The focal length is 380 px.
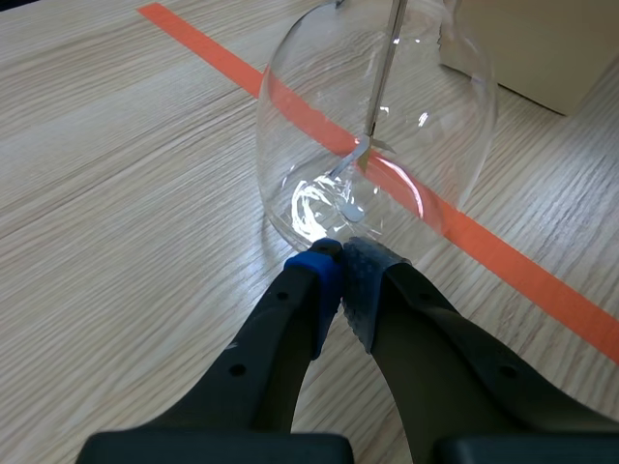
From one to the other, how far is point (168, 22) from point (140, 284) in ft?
0.743

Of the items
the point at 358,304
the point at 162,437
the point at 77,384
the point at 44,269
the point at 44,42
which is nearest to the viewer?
the point at 162,437

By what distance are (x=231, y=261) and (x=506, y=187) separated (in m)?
0.152

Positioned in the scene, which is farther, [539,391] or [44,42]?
[44,42]

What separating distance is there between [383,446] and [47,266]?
0.530 ft

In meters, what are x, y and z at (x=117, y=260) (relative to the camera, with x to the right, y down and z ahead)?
(-0.089, 0.009, 0.173)

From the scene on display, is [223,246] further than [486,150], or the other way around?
[486,150]

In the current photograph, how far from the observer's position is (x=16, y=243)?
17.6cm

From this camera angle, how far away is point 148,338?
0.154m

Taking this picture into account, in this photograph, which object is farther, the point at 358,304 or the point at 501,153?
the point at 501,153

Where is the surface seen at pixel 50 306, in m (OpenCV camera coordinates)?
(-0.111, 0.028, 0.160)

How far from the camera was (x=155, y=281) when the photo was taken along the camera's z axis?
6.59 inches

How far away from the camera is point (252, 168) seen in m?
0.207

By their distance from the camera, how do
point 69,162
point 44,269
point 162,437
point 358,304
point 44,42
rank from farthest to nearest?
point 44,42 > point 69,162 > point 44,269 > point 358,304 > point 162,437

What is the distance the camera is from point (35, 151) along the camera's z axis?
8.19 inches

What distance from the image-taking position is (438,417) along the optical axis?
0.079 m

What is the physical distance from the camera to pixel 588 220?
0.197 m

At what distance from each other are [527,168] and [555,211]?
31mm

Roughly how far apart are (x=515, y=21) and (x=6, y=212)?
11.92 inches

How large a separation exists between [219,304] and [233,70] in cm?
17.2

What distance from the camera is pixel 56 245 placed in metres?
0.176

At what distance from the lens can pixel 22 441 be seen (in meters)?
0.133

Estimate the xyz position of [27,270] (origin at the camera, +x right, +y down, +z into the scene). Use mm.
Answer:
(-128, 13, 169)
